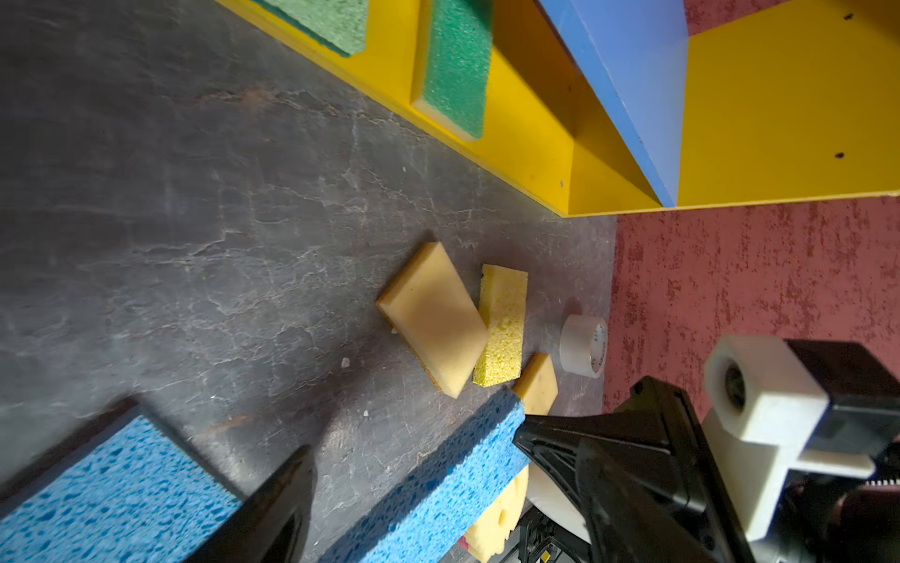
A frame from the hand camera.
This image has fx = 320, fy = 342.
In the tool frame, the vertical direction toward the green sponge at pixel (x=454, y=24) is up.
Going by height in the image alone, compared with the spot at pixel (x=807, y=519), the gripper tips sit higher.
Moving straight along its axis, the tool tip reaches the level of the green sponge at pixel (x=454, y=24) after 24 centimetres.
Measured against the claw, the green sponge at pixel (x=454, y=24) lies right.
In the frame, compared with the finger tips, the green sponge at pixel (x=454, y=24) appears higher.
